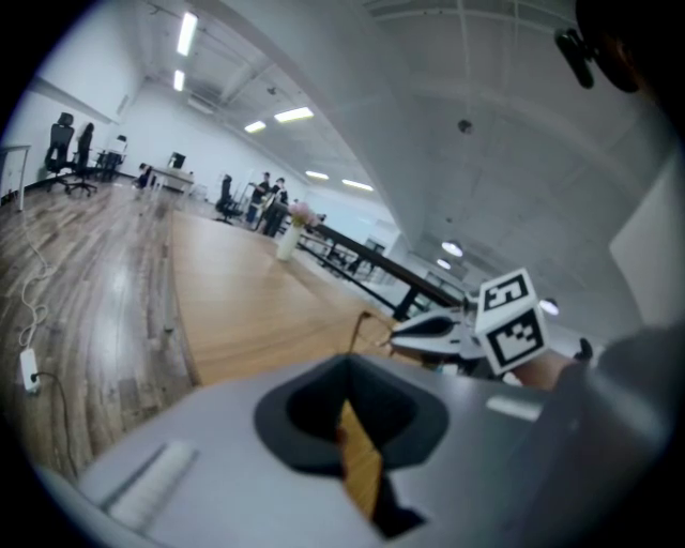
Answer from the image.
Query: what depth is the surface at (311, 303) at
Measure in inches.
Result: around 20.0 inches
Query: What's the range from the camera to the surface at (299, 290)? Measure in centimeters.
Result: around 54.3 centimeters
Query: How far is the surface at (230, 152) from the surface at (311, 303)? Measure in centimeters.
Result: around 626.7 centimeters
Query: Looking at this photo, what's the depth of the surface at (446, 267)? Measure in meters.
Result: around 4.875 meters
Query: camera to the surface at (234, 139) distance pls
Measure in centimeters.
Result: around 363.8 centimeters
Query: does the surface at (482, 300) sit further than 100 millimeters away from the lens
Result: yes
